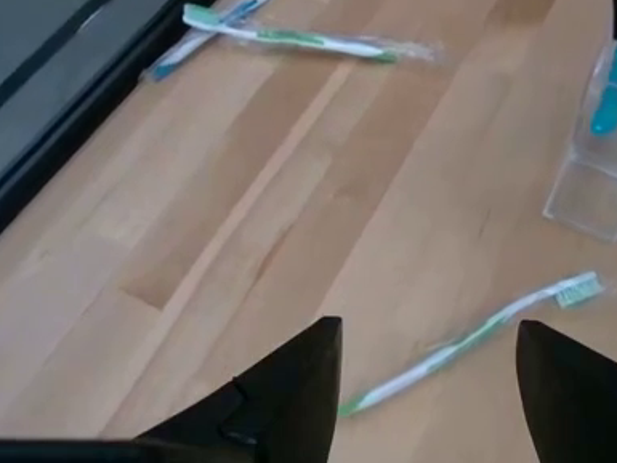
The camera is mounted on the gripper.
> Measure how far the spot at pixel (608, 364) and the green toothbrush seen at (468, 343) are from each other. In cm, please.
roughly 24.0 centimetres
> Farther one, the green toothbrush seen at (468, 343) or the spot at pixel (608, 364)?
the green toothbrush seen at (468, 343)
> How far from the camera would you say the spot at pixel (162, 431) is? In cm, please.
roughly 6.2 centimetres
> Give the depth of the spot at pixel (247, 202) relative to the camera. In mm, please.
roughly 389 millimetres
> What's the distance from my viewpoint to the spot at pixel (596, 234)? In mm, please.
roughly 332 millimetres
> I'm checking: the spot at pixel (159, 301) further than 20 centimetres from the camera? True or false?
true
